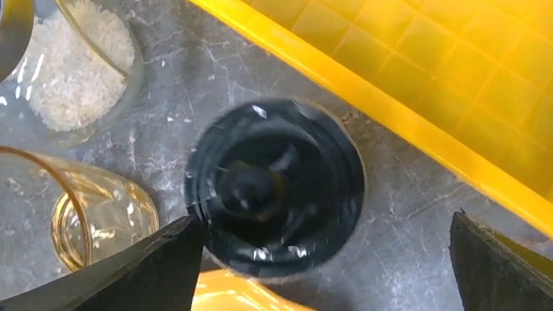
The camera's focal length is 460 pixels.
The distance between the lens and the yellow tray seen at column 536, row 36 is 256 mm.
The breadth of the black-lidded jar seen at column 275, row 172 is about 56 mm.
The image puts the black-lidded jar seen at column 275, row 172 at a depth of 150 mm.
